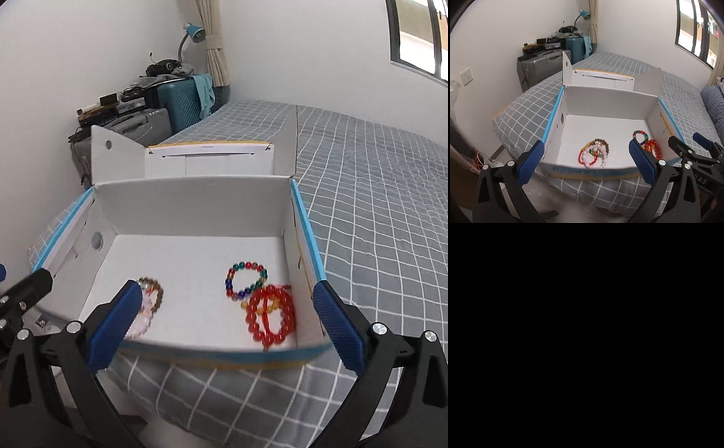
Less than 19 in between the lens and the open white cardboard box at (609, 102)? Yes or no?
yes

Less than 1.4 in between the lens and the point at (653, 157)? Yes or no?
no

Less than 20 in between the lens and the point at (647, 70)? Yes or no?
no

